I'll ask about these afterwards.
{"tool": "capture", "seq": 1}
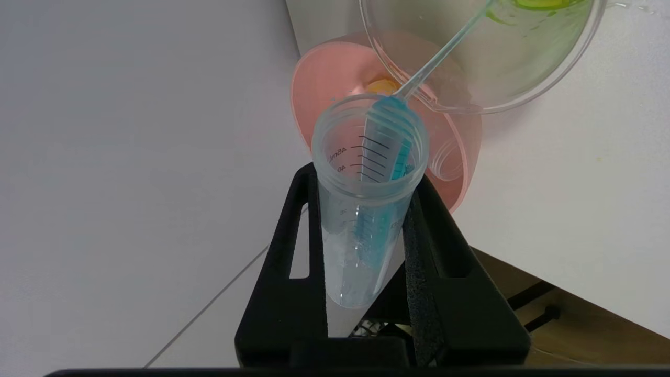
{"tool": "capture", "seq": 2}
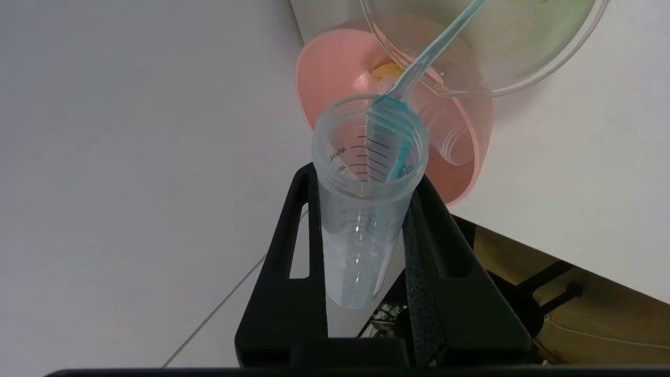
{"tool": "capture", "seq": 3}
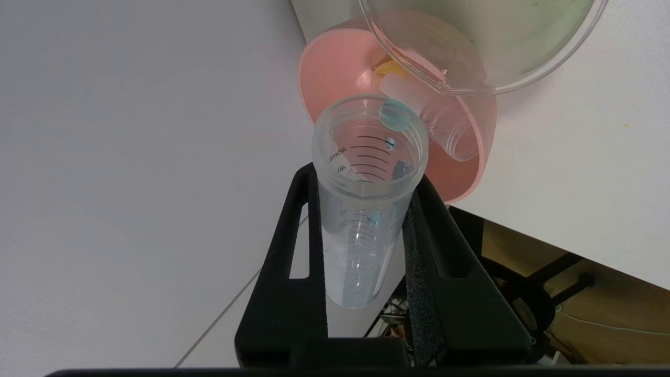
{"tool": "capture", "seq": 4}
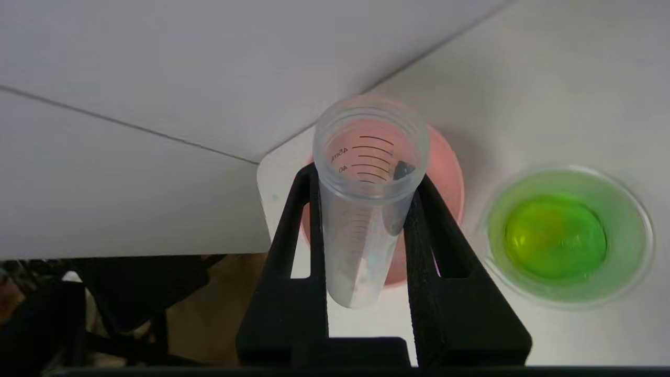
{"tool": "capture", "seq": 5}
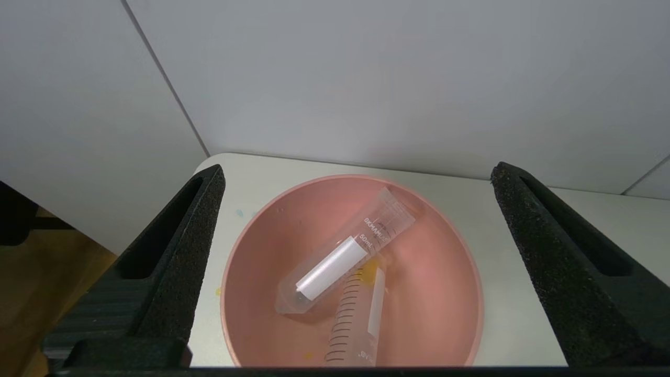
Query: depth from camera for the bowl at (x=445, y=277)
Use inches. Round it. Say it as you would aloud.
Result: Nine inches
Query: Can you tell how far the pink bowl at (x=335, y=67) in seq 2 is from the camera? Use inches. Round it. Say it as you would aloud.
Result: Ten inches
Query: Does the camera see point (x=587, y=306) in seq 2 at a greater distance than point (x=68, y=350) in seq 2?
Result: Yes
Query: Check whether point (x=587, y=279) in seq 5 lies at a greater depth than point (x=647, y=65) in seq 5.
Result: No
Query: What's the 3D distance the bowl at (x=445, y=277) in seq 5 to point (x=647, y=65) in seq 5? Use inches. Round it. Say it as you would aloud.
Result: Seven inches
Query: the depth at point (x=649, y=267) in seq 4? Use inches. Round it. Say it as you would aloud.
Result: Ten inches
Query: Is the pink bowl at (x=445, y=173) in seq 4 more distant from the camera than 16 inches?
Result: No
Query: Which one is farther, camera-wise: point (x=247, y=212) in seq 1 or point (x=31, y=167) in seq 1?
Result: Point (x=247, y=212) in seq 1
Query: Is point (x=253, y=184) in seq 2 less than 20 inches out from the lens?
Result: Yes
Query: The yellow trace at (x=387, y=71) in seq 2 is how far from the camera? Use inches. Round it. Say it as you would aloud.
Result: Eleven inches
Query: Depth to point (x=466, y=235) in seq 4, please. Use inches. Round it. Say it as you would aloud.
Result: Thirteen inches
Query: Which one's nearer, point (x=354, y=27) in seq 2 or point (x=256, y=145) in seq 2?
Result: Point (x=354, y=27) in seq 2
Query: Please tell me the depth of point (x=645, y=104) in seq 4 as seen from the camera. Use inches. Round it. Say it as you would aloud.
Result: Ten inches
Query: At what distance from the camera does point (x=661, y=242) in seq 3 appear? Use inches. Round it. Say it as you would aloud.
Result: Ten inches
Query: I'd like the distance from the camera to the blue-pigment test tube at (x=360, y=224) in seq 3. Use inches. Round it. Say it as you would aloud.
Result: Four inches
